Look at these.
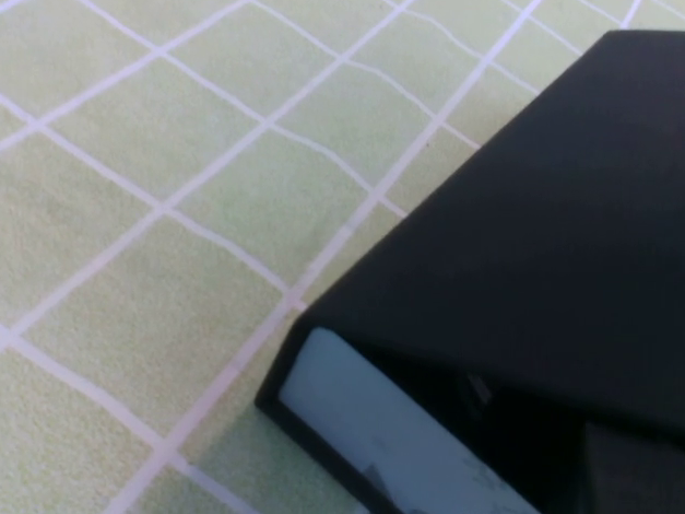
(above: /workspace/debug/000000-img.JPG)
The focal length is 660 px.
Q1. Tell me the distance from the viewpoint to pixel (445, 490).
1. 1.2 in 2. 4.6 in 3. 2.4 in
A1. 2

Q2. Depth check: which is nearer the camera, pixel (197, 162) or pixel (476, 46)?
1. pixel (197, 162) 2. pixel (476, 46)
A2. 1

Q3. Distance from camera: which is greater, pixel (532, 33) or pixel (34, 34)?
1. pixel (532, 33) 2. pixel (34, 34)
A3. 1

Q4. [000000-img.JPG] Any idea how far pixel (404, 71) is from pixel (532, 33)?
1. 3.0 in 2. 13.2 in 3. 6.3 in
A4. 1

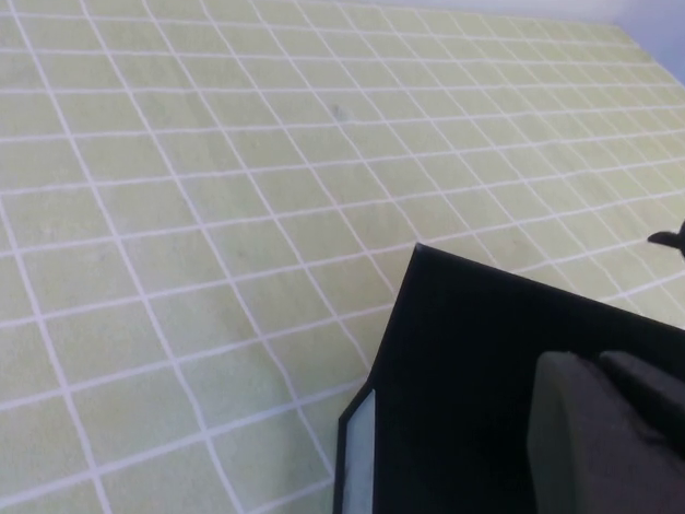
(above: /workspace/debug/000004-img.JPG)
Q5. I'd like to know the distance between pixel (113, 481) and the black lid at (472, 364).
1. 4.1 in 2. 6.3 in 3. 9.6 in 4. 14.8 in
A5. 2

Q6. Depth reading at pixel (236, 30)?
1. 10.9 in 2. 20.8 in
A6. 2

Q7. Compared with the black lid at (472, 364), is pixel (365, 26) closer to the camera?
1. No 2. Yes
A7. 1

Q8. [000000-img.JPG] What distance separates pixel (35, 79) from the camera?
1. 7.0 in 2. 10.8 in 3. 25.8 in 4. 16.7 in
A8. 1

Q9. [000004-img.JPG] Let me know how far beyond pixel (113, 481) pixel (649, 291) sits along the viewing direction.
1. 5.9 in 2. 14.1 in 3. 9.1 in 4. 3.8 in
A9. 3

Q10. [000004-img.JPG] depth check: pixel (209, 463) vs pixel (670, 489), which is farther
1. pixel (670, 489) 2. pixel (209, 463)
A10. 2

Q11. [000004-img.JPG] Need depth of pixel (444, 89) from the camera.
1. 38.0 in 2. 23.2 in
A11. 2

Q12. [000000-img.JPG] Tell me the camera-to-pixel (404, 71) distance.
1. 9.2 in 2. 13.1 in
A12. 1

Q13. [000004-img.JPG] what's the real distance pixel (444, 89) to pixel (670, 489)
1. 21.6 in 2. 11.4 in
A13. 1

